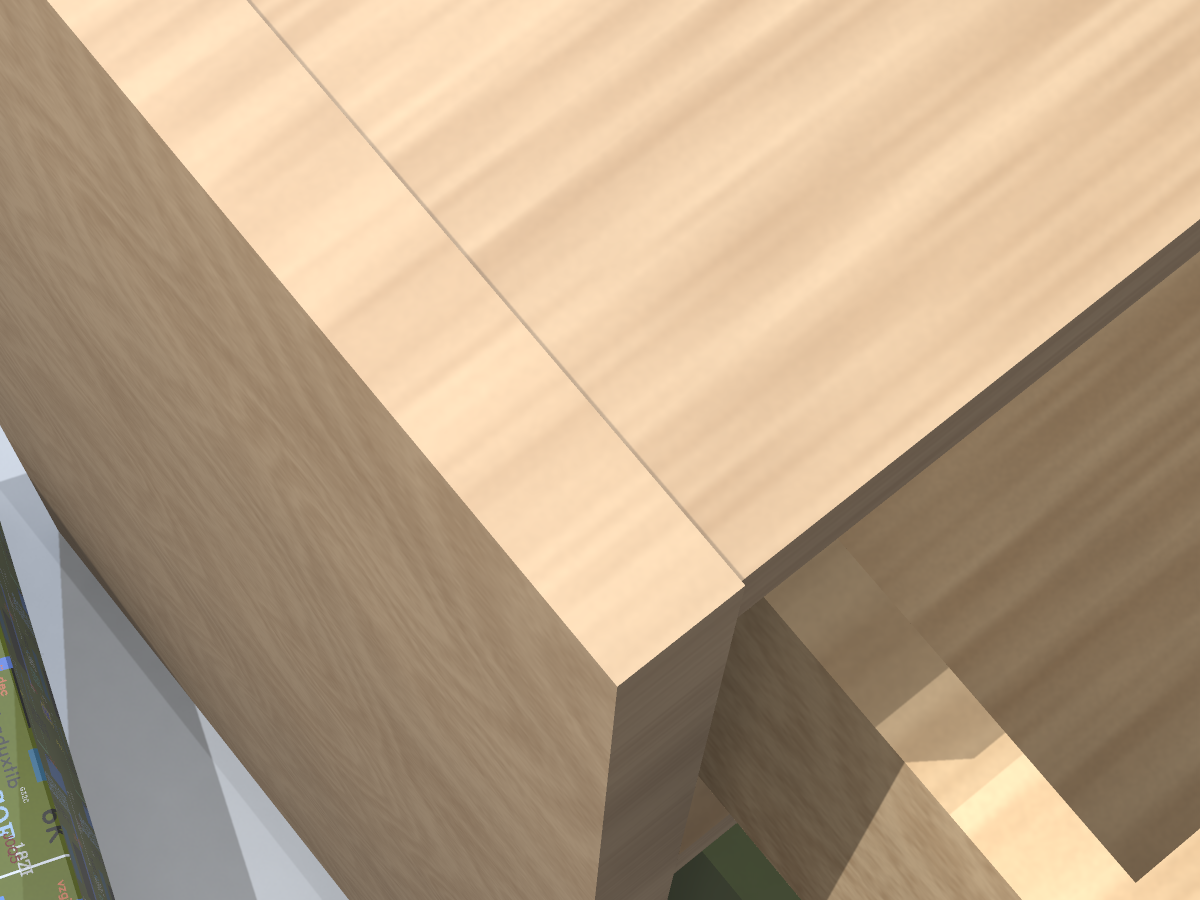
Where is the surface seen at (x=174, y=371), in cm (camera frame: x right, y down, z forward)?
(-4.4, -0.8, 30.8)

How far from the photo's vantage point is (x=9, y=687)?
1.988ft

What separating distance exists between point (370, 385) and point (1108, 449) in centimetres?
13.7

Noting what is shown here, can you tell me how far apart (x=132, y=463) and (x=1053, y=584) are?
0.15 meters

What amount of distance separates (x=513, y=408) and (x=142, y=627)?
1.497 ft

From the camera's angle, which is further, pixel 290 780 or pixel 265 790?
pixel 265 790

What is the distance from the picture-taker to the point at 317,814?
0.57 metres

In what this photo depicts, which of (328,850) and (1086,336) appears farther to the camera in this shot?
(328,850)

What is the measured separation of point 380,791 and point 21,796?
197 millimetres

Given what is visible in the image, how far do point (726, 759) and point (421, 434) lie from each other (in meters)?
0.10

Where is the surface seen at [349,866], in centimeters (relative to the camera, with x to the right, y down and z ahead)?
(-5.0, 8.3, 59.1)

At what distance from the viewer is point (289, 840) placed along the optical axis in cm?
67.4

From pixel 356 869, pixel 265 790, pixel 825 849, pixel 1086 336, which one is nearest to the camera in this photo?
pixel 1086 336

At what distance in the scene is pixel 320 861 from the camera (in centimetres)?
66.6

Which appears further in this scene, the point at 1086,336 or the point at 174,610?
the point at 174,610

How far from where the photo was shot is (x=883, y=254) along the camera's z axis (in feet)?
0.72

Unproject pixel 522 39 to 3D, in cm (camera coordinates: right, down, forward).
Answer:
(-0.6, -3.1, 22.5)

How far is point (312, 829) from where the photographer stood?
2.016 ft

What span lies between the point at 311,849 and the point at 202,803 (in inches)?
1.15

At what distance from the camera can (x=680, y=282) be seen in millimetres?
220

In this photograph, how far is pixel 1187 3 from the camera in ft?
0.75

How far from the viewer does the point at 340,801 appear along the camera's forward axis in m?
0.50

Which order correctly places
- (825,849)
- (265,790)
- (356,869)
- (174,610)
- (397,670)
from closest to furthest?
(825,849) → (397,670) → (174,610) → (356,869) → (265,790)
